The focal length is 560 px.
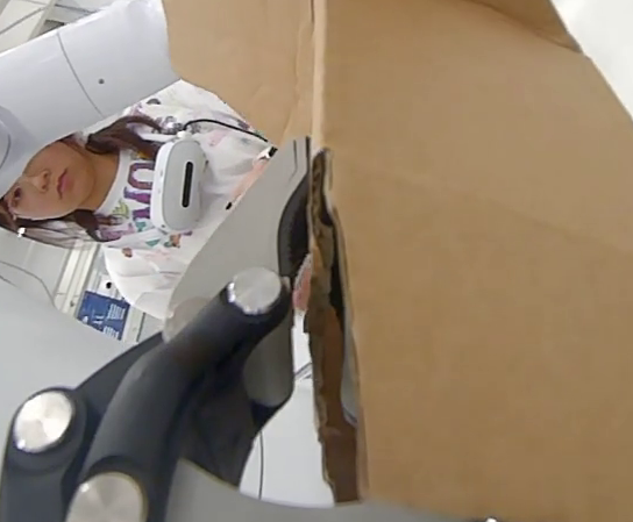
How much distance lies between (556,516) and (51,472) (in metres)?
0.058

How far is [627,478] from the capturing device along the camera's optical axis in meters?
0.070

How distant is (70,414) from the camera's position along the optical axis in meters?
0.077

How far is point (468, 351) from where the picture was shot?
0.068 meters

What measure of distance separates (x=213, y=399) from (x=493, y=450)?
0.037 meters

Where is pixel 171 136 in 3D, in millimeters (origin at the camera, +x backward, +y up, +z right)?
(-902, 207, -242)

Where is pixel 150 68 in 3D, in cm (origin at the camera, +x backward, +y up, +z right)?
(-45.5, 16.4, -14.4)

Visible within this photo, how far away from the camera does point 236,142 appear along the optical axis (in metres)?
0.913

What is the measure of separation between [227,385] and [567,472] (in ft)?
0.145

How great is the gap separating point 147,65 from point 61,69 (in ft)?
0.229

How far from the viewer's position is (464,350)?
68 millimetres

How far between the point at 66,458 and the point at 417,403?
4.3cm

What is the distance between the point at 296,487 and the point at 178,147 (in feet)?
1.885

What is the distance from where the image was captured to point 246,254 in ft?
0.316

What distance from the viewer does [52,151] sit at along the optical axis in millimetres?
854

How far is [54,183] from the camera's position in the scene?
0.863 meters

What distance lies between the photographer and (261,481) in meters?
0.456

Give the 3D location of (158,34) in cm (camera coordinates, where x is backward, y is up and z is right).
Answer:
(-43.6, 18.7, -13.4)
